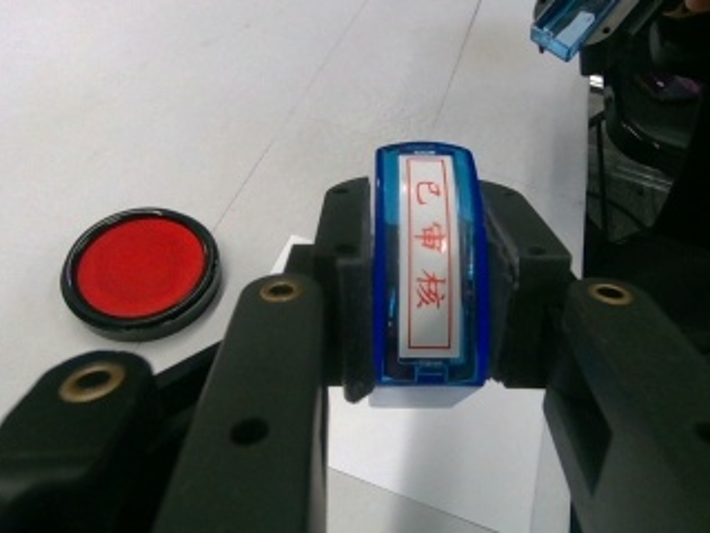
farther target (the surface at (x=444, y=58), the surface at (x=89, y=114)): the surface at (x=444, y=58)
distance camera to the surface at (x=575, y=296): 8cm
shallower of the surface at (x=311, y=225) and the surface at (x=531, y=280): the surface at (x=531, y=280)
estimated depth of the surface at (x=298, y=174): 29cm
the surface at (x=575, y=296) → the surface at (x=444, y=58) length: 34cm
